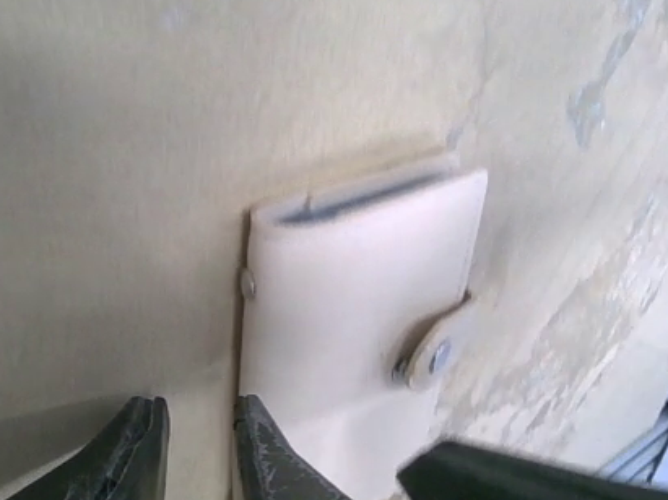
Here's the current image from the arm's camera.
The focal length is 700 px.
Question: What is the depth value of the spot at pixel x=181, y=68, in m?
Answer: 0.124

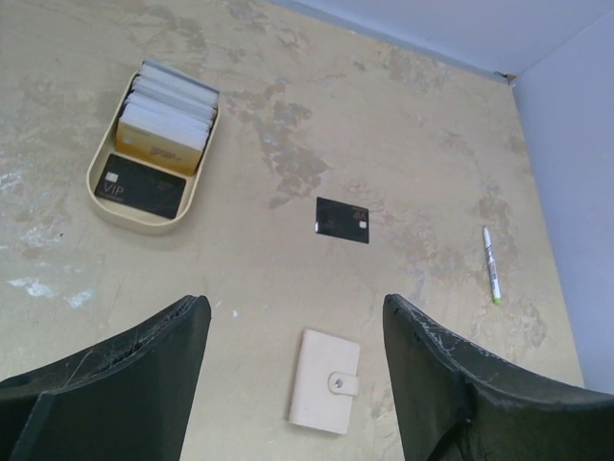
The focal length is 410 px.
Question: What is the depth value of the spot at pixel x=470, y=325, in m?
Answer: 0.620

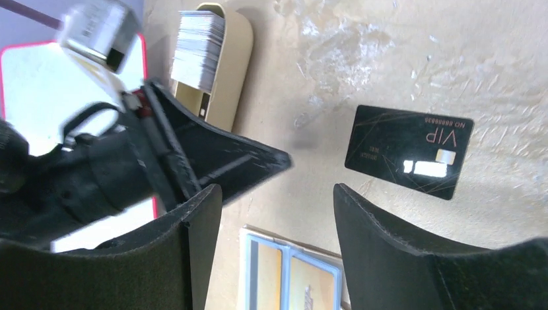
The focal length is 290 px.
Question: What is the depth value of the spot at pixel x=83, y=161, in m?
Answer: 0.191

